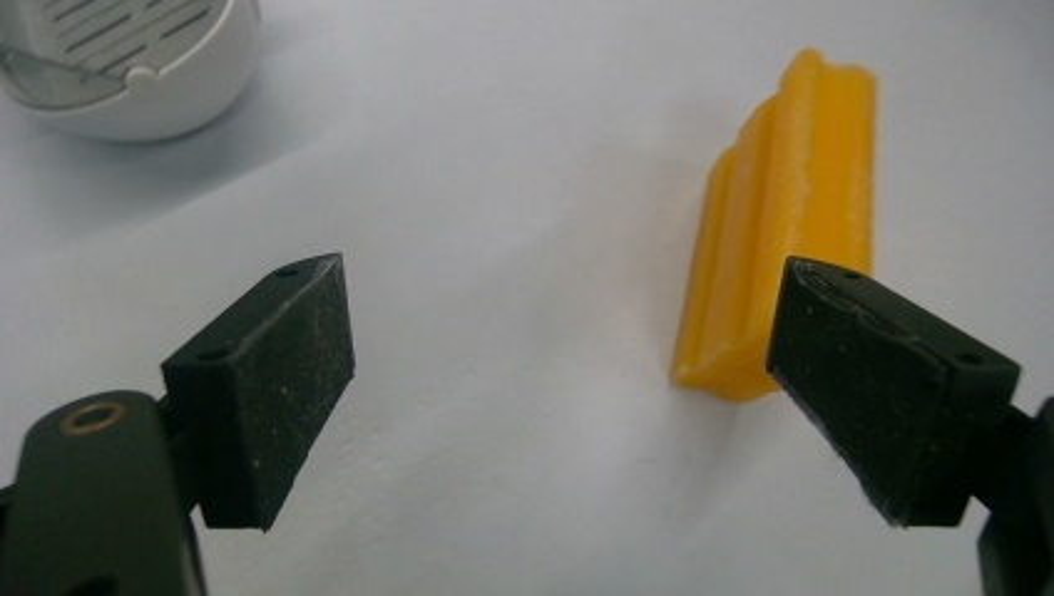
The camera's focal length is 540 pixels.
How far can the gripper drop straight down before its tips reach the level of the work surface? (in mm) approx. 93 millimetres
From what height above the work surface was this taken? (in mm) approx. 189 millimetres
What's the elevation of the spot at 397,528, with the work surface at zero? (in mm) approx. 0 millimetres
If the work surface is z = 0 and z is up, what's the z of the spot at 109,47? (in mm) approx. 32 millimetres
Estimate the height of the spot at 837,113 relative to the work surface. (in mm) approx. 68 millimetres
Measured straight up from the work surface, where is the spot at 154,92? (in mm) approx. 45 millimetres
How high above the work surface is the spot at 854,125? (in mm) approx. 68 millimetres
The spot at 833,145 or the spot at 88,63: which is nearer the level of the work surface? the spot at 88,63
